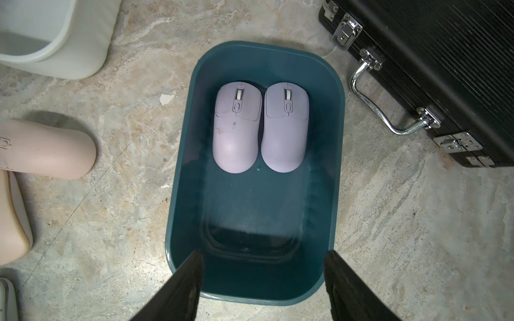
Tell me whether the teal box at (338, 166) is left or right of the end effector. Confirmed: right.
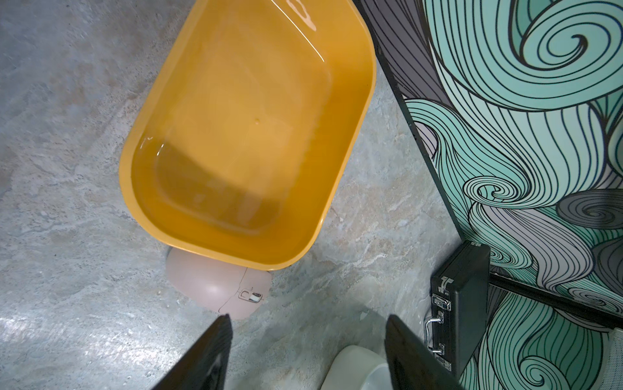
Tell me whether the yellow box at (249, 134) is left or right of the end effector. Confirmed: left.
